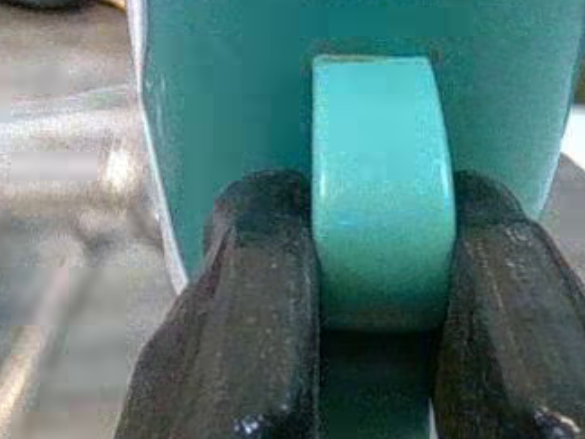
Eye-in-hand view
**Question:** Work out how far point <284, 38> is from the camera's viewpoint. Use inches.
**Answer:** Close to 3.6 inches.

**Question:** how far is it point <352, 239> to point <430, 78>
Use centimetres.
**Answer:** My estimate is 2.6 centimetres.

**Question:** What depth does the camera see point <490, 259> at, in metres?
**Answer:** It's roughly 0.069 metres from the lens.

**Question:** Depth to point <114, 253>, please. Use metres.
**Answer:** About 0.316 metres.

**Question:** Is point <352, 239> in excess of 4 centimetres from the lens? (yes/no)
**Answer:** Yes

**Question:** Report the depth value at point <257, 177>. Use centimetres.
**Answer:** I'd estimate 8.6 centimetres.

